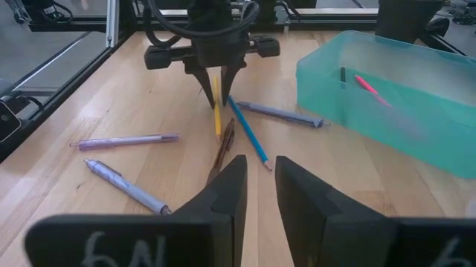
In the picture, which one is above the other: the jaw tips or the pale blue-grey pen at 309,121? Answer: The pale blue-grey pen at 309,121
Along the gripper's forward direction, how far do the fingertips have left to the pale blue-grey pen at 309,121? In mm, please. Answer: 233 millimeters
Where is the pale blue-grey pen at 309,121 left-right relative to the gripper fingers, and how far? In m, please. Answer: Right by 0.09 meters
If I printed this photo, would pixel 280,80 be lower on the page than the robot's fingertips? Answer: No
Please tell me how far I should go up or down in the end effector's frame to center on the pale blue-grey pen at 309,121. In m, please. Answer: Down by 0.05 meters
